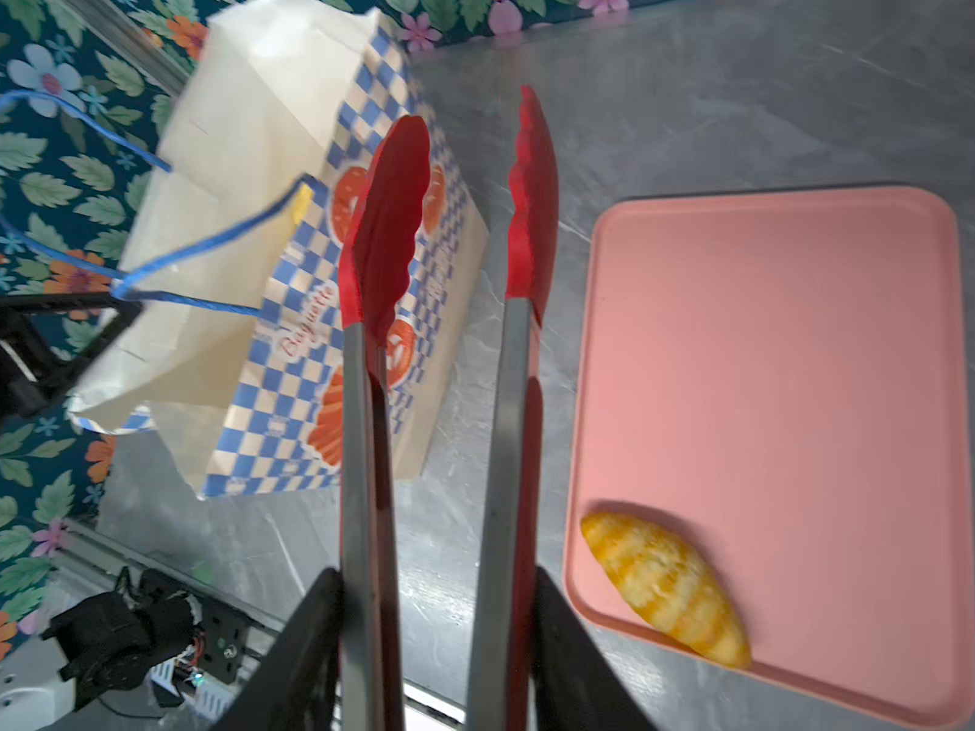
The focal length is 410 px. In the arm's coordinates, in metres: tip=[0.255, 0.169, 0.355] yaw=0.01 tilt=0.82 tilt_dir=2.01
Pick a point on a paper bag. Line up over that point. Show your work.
Paper bag: at (255, 190)
Where the gripper would land: (568, 498)
Offset right in the image ≈ -0.213 m
Offset up in the image ≈ 0.241 m
Image right, in the arm's axes = (cos(yaw), sin(yaw)) = (cos(0.01), sin(0.01)) = (1.000, 0.010)
Image up, in the arm's axes = (-sin(yaw), cos(yaw)) = (-0.010, 1.000)
Move = offset right × image right + offset up × image up = -0.213 × (1.000, 0.010) + 0.241 × (-0.010, 1.000) = (-0.215, 0.239) m
New position = tip + move = (0.255, 0.169) + (-0.215, 0.239) = (0.040, 0.408) m
Distance to move = √((-0.215)² + 0.239²) = 0.321 m
Lined up before the move (within 0.02 m)? 0.321 ≥ 0.02, so no
